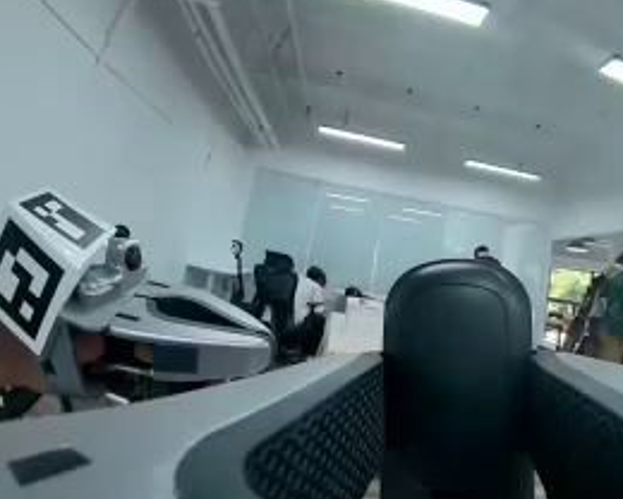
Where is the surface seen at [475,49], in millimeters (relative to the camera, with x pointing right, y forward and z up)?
(1655, 3250, 2175)

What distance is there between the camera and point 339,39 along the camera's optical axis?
3907mm

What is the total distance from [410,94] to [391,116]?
95.0 centimetres

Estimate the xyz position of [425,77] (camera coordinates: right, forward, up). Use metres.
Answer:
(1.368, 4.213, 2.225)

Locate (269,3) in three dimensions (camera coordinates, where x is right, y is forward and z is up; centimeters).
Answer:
(-60.1, 341.6, 248.1)

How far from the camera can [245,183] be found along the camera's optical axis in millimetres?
6189

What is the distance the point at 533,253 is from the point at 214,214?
5.283 m

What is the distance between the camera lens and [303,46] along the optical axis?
4.272 meters

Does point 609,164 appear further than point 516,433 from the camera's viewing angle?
Yes

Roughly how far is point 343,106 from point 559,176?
411.8cm

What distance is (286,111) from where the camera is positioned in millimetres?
6070

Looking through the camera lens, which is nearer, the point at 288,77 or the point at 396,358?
the point at 396,358

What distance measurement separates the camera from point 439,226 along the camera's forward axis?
19.268 feet

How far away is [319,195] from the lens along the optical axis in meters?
6.138

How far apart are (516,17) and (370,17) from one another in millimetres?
1534

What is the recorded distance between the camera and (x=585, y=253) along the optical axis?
5180 mm

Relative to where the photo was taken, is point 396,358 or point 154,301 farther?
point 154,301

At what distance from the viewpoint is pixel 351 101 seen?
5.565 metres

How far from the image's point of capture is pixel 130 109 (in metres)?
3.047

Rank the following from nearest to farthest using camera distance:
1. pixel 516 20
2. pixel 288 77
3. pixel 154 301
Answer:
1. pixel 154 301
2. pixel 516 20
3. pixel 288 77

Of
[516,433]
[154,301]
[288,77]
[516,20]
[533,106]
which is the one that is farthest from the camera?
[288,77]

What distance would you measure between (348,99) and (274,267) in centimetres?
318.6

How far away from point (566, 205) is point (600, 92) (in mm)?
2644
